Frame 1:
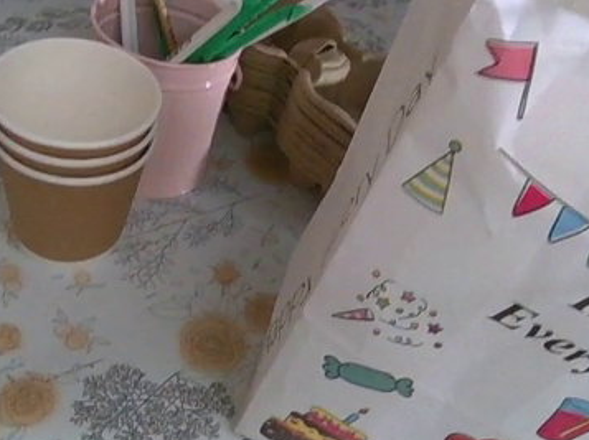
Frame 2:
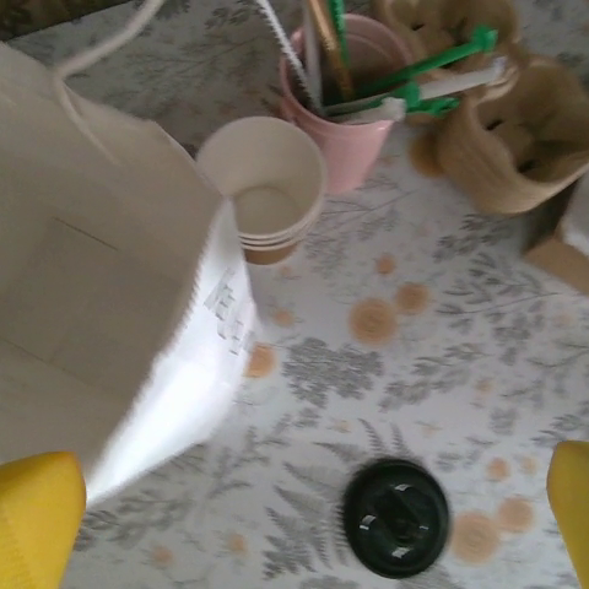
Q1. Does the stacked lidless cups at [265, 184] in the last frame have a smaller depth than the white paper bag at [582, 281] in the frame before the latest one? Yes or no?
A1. no

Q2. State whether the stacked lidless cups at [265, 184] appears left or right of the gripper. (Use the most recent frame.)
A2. left

